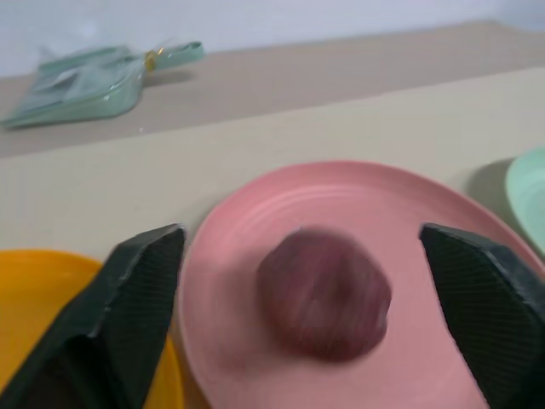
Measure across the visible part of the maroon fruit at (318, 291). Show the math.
Real size ≈ 6.4 cm
Edge pixels: (278, 244), (368, 351)
Size in the image = √((368 − 278)² + (351 − 244)²) = 140 px
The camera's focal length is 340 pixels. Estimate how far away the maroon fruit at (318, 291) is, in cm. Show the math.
Distance from the camera = focal length × real size / size in the image = 340 × 6.4 / 140 = 15.5 cm
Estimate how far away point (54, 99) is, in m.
0.344
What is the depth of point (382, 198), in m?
0.239
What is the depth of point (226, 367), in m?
0.150
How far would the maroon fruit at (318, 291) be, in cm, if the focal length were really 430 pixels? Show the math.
Distance from the camera = focal length × real size / size in the image = 430 × 6.4 / 140 = 19.7 cm
